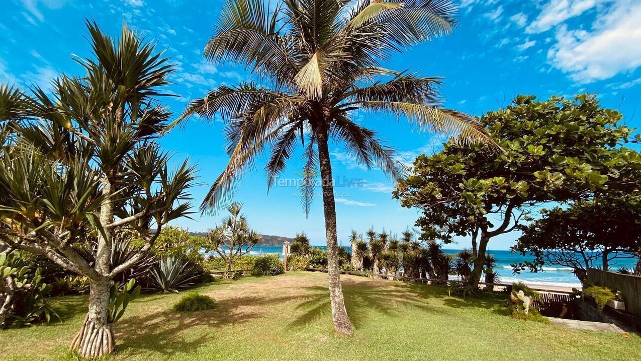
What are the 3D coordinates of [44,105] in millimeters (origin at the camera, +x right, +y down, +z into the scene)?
(-4555, -1239, 4458)

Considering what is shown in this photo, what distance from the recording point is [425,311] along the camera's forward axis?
26.2 ft

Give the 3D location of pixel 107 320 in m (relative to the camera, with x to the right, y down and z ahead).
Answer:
(-3.61, 2.36, 4.56)

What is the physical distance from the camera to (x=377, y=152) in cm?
817

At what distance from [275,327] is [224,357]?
1768 mm

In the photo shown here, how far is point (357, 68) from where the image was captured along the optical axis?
6151mm

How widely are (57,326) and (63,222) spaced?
368 centimetres

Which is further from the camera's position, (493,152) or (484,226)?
(484,226)

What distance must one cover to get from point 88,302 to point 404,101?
10.4 m

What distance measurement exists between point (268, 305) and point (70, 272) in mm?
6479

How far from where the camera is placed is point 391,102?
19.8 feet

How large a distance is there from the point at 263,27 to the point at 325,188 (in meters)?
3.76

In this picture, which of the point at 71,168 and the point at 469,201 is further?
the point at 469,201

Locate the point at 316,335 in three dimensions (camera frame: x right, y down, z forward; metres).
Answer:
(-0.08, 3.27, 5.72)

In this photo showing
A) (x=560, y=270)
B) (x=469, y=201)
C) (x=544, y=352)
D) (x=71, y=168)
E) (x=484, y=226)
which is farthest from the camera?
(x=560, y=270)

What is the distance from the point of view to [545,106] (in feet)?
26.8

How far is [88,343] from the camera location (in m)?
4.24

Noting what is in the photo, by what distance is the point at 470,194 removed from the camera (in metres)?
7.44

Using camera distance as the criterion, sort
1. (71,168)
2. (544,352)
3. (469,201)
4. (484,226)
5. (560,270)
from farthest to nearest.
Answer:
(560,270) > (484,226) > (469,201) > (544,352) > (71,168)

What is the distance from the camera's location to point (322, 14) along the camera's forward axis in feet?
18.5

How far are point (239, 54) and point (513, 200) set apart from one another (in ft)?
32.4

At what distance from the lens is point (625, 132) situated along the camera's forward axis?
7.34m

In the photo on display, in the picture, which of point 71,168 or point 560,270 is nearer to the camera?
point 71,168
